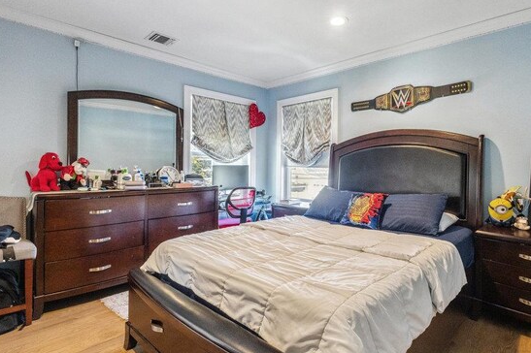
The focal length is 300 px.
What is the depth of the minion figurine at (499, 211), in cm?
253.5
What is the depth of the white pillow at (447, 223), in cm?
267.5
